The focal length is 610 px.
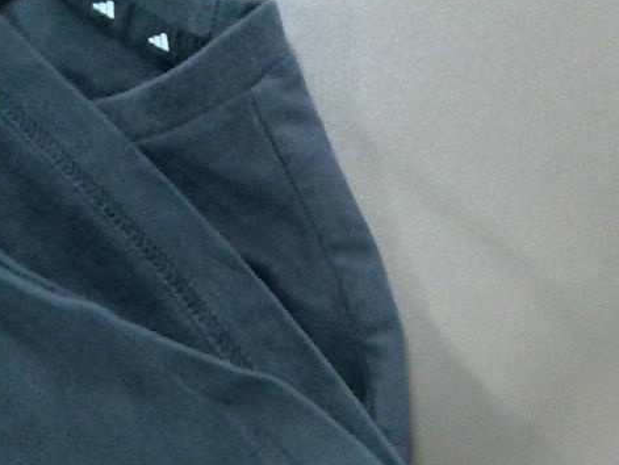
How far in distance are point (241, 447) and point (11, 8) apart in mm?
152

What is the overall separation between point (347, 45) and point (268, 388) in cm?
10.3

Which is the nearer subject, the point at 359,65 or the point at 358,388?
the point at 358,388

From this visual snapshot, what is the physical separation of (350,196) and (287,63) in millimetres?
43

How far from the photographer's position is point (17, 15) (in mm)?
190

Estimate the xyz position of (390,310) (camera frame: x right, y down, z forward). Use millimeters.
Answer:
(22, 22, 167)

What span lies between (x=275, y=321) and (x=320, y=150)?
0.050m

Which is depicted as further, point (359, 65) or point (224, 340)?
point (359, 65)

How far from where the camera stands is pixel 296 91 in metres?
0.178

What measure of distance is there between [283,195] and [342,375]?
0.053m

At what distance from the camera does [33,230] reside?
17.8 centimetres

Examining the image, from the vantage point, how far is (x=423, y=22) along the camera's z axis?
18.4 cm

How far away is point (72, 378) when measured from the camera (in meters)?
0.163

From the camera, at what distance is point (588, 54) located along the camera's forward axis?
0.179 metres

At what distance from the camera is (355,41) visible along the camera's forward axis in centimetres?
18.5

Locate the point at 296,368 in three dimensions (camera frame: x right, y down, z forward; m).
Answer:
(-0.003, 0.036, 0.159)

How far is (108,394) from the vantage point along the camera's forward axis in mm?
161

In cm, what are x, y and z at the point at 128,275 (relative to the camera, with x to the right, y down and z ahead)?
(-5.2, 1.2, 17.1)

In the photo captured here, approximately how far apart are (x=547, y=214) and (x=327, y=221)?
6.1 cm

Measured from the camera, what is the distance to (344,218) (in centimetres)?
17.2

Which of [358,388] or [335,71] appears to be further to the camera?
[335,71]
